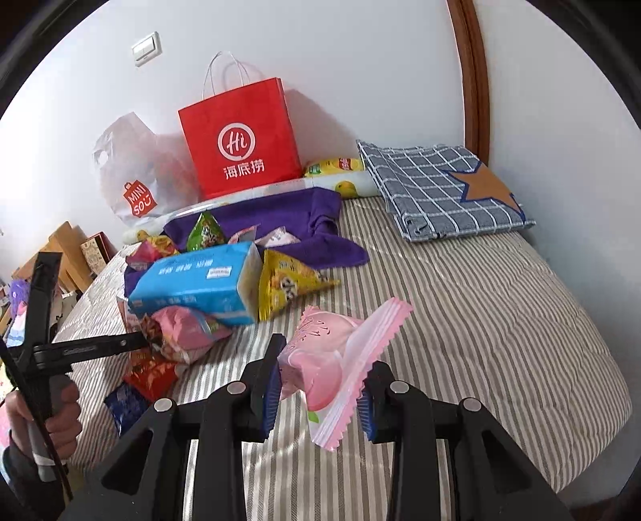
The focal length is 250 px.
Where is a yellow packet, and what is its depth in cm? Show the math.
Pixel: (285, 279)
Endpoints: (274, 250), (297, 296)
Size in the image = √((297 - 274)² + (296 - 250)²) = 51 px
Physical size ≈ 5.1 cm
Depth = focal length · physical size / size in the image = 250 · 5.1 / 51 = 25.0 cm
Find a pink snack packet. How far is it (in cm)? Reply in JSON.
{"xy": [328, 359], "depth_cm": 10.1}
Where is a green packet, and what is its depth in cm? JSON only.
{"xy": [208, 234], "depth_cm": 35.5}
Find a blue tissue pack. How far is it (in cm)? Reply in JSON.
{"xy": [214, 281], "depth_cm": 22.6}
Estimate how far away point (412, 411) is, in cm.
6.2
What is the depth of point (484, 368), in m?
0.167
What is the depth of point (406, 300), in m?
0.249
